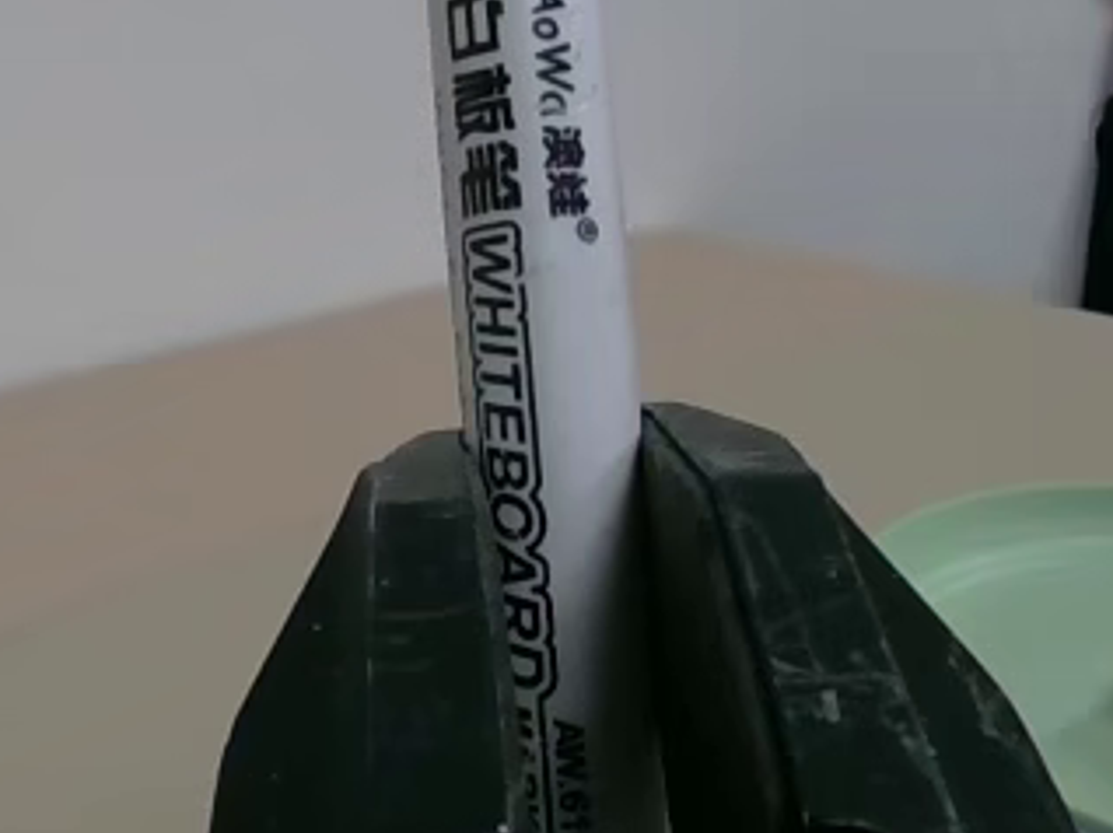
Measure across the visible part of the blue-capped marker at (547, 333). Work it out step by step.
Actual size ≈ 1.2 cm
Opposite edges: (459, 342), (630, 326)
Size in the image = √((630 − 459)² + (342 − 326)²) = 172 px
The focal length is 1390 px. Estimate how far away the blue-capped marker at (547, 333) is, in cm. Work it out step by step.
Distance from the camera = focal length × actual size / size in the image = 1390 × 1.2 / 172 = 9.7 cm
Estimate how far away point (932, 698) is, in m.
0.066
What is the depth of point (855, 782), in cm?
6.2
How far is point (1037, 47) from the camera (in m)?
1.012
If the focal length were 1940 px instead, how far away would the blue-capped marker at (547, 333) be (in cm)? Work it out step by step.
Distance from the camera = focal length × actual size / size in the image = 1940 × 1.2 / 172 = 13.5 cm
